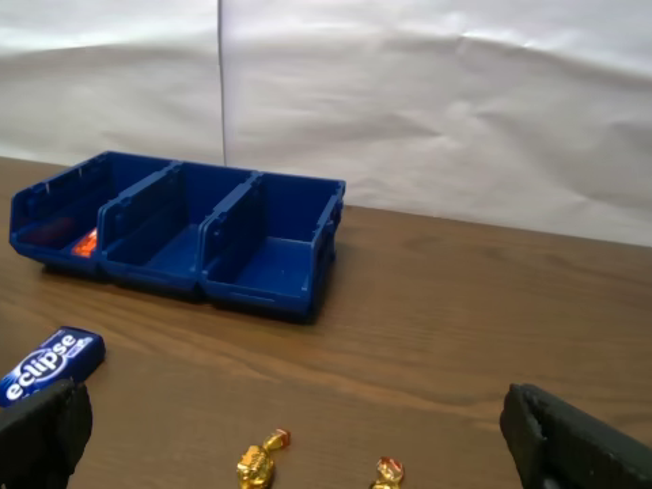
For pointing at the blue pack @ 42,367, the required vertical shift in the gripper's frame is down.
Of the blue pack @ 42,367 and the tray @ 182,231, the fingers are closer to the blue pack.
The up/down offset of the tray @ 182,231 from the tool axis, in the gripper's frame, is 0.155 m down.
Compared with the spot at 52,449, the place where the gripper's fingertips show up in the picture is higher.
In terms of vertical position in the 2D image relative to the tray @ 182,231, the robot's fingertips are further down.
